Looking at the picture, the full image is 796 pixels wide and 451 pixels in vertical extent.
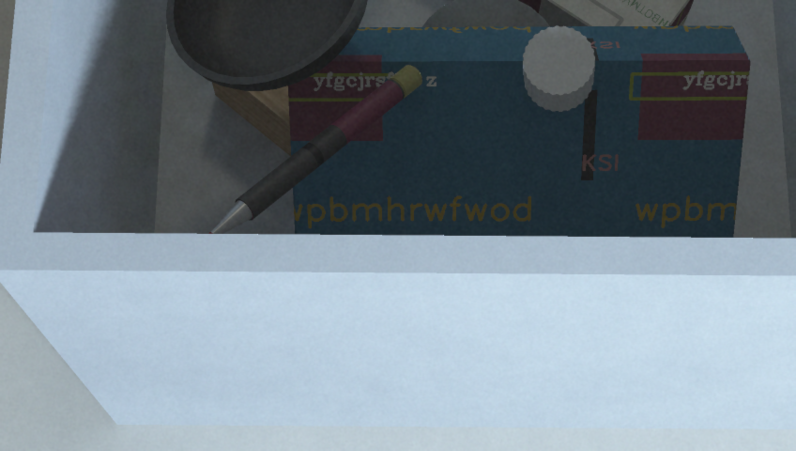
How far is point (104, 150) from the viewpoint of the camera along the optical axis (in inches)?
21.94

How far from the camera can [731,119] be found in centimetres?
59.6

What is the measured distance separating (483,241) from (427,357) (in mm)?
101

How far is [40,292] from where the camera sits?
0.465m

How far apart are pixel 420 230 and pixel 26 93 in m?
0.203

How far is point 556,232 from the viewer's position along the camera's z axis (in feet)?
2.034

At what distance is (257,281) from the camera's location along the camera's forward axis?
45.3cm

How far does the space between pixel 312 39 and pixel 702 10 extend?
0.216 metres

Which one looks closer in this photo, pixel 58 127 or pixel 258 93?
pixel 58 127

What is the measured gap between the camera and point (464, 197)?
614mm

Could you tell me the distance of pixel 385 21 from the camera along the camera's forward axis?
0.709 meters

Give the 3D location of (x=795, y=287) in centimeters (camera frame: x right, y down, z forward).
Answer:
(11.7, 1.8, 45.6)

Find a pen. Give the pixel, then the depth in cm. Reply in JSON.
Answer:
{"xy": [319, 149], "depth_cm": 55.7}

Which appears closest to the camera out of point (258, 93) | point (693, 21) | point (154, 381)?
point (154, 381)

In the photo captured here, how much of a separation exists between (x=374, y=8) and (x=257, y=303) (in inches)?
10.55

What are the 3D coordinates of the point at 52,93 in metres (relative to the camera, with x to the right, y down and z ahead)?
(-0.105, -0.040, 0.471)

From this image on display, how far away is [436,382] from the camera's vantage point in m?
0.575

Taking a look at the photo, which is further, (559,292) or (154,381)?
(154,381)
